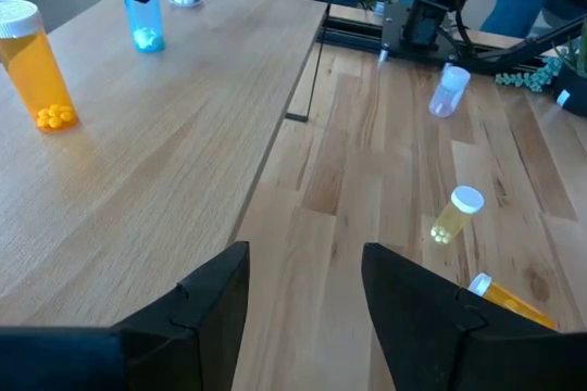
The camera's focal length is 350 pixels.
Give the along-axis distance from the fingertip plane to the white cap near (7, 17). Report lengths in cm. 7.6
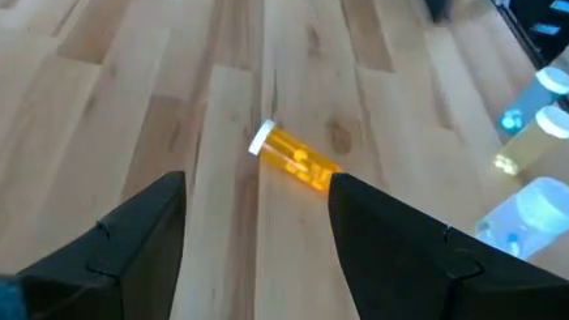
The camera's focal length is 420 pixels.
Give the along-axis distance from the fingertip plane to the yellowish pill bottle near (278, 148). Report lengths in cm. 18.3
